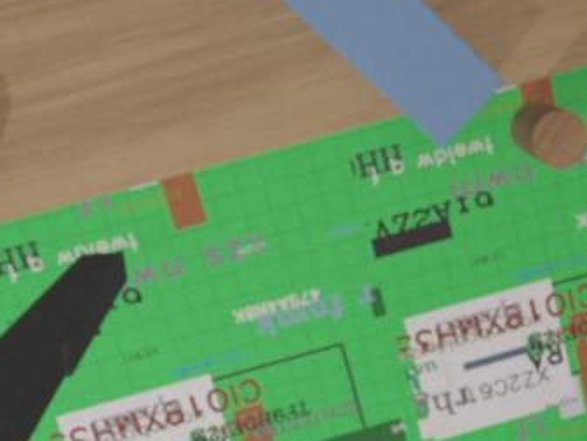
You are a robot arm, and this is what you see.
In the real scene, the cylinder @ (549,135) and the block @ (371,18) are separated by 10.1 cm, point to point.
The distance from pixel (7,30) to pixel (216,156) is 11.5 cm.
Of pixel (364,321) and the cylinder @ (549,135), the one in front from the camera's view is the cylinder @ (549,135).
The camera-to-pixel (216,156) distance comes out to 38.5 cm.
